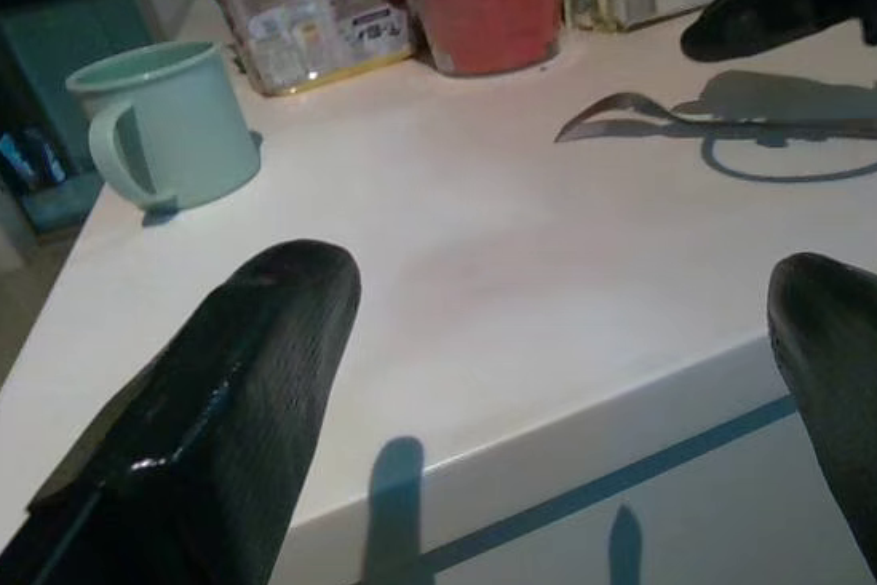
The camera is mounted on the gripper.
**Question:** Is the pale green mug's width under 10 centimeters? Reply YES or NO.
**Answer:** YES

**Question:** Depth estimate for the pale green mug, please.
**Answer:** Measured from the camera, the pale green mug is 35.1 centimeters away.

